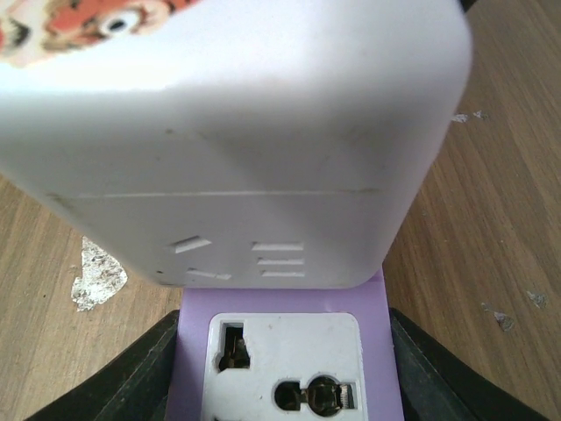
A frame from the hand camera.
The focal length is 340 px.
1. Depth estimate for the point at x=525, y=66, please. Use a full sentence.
In this image, the depth of the point at x=525, y=66 is roughly 0.179 meters.
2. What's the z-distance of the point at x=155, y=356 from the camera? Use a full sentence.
The distance from the camera to the point at x=155, y=356 is 0.070 meters.
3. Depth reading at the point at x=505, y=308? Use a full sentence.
The camera depth at the point at x=505, y=308 is 0.112 meters.
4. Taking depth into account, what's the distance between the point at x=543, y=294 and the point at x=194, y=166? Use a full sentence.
Measured in 3D, the distance from the point at x=543, y=294 to the point at x=194, y=166 is 0.129 meters.
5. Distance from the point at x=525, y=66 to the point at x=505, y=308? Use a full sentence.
Measured in 3D, the distance from the point at x=505, y=308 to the point at x=525, y=66 is 0.139 meters.
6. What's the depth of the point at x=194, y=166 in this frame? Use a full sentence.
The image puts the point at x=194, y=166 at a depth of 0.038 meters.
